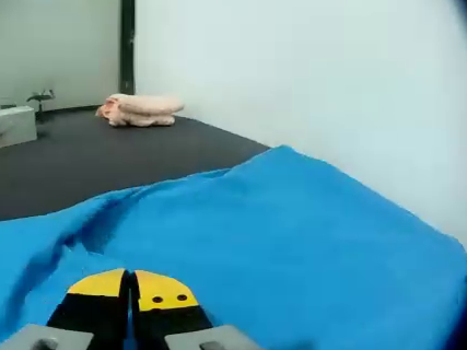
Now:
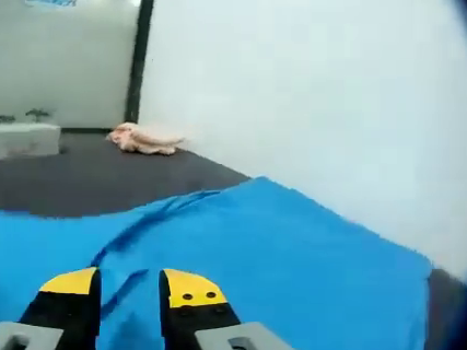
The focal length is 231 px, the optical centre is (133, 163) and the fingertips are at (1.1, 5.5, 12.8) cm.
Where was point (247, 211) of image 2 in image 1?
[253, 190]
